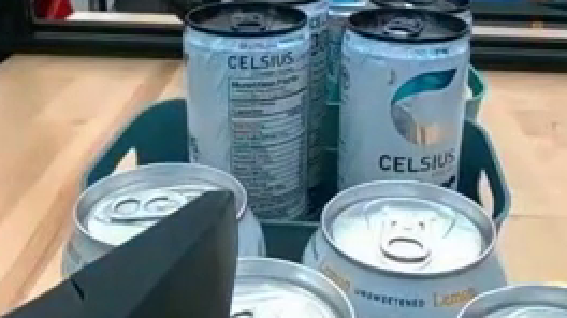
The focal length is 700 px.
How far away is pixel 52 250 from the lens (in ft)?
1.416

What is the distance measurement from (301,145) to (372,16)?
0.067 meters

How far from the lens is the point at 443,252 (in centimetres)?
20.9

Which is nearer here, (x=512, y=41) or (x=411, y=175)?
(x=411, y=175)

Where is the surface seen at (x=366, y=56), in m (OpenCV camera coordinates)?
(0.035, -0.043, 0.289)

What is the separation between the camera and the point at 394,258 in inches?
8.04

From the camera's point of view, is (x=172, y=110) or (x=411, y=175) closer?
(x=411, y=175)

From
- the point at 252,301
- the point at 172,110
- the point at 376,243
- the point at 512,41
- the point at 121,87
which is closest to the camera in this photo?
the point at 252,301

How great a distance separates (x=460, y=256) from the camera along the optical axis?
206 millimetres

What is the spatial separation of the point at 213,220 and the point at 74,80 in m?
0.643

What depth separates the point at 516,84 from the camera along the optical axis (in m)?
0.705

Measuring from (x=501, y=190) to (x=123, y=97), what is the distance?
421 mm

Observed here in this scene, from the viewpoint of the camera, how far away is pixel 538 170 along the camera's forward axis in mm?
527

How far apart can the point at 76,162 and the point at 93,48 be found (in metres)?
0.269

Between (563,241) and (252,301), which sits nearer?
(252,301)

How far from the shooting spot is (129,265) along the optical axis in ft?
0.265

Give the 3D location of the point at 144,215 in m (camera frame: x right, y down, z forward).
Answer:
(-0.042, 0.017, 0.223)

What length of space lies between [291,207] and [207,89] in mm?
70

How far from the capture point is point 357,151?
31.0cm

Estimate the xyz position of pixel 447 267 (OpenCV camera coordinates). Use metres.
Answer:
(0.047, 0.031, 0.198)

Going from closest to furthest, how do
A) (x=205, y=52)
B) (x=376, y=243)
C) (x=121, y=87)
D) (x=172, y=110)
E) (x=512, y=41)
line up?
(x=376, y=243)
(x=205, y=52)
(x=172, y=110)
(x=121, y=87)
(x=512, y=41)

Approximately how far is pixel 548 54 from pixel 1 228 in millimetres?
583

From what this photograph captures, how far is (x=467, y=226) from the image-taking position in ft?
0.725
